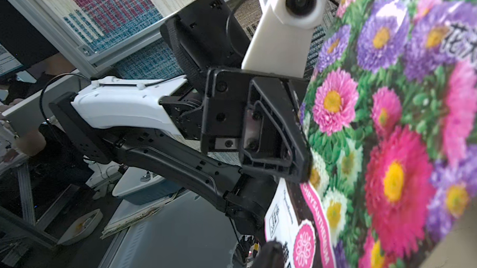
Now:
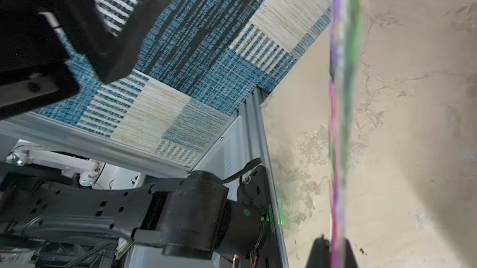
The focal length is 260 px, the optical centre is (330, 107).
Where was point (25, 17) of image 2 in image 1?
moved
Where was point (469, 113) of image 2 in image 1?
hidden
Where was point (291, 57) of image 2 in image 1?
hidden
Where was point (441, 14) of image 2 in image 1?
hidden
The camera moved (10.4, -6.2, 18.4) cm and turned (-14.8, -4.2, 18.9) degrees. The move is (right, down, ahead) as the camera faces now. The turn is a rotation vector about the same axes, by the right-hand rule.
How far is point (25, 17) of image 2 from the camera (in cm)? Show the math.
In image 1: it moved, so can't triangulate
Depth by eye: about 14.2 cm
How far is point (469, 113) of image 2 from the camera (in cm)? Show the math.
In image 1: hidden, so can't triangulate
Depth by eye: about 25.3 cm
